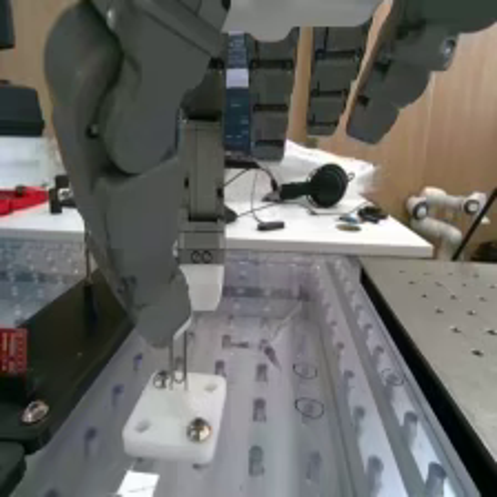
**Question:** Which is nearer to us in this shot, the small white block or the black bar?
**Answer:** The small white block

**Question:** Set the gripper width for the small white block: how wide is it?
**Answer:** 1.5 inches

